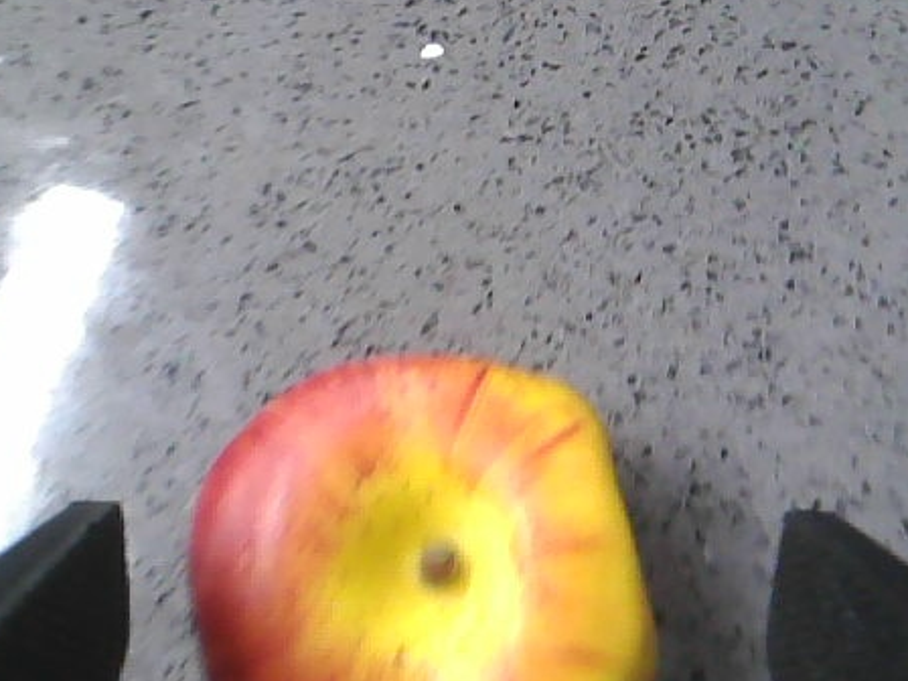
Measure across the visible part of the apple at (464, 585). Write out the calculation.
Physical size ≈ 6.0 cm
Opposite edges: (201, 639), (634, 552)
Size in the image = √((634 − 201)² + (639 − 552)²) = 442 px
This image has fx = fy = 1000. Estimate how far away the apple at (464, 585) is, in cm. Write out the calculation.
Depth = focal length × physical size / size in the image = 1000 × 6.0 / 442 = 13.6 cm
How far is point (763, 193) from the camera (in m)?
0.221
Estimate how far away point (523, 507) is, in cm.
13.7
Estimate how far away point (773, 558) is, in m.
0.198
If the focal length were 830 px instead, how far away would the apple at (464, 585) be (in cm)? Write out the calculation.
Depth = focal length × physical size / size in the image = 830 × 6.0 / 442 = 11.3 cm
